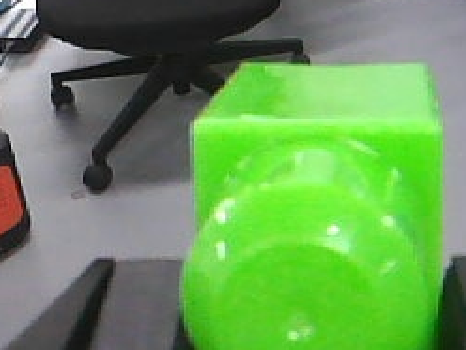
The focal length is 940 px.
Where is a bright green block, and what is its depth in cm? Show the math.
Location: (312, 270)
Edges: (185, 305), (434, 305)
Size in pixels = 434 - 185 = 249 px
Real size ≈ 2.5 cm
Depth = focal length × real size / size in pixels = 940 × 2.5 / 249 = 9.4 cm
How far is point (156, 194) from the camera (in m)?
1.963
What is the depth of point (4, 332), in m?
1.661
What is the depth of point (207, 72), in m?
2.107
